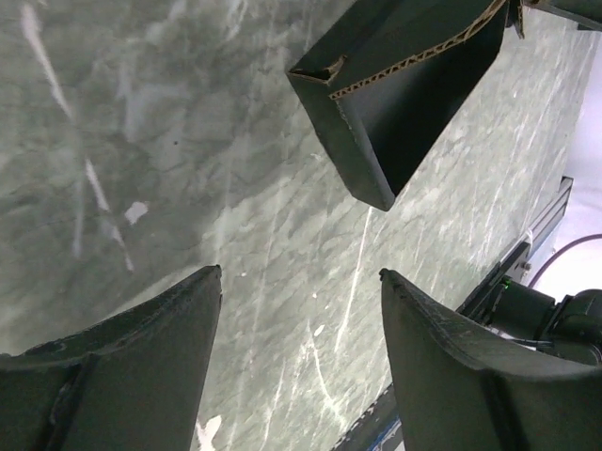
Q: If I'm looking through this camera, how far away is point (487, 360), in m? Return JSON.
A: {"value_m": 0.067}
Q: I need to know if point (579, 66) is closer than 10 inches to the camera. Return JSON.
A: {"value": false}
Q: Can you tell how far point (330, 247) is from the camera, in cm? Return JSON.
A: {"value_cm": 22.6}
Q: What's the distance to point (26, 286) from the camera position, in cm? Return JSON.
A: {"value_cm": 12.3}
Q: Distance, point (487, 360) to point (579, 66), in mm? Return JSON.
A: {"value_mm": 535}
